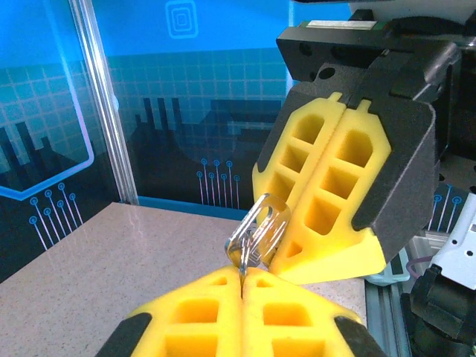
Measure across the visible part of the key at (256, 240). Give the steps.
Physical size ≈ 2.7 cm
Edge pixels: (237, 267), (285, 202)
Apparent size = sqrt((285 - 237)^2 + (267 - 202)^2) = 81 px
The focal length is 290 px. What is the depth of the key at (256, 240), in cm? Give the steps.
Distance from the camera = focal length * physical size / apparent size = 290 * 2.7 / 81 = 9.7 cm
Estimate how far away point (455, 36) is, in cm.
8.7
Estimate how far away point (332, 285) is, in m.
0.534
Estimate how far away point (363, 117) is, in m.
0.090
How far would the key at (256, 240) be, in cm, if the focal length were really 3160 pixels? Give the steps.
Distance from the camera = focal length * physical size / apparent size = 3160 * 2.7 / 81 = 105.3 cm
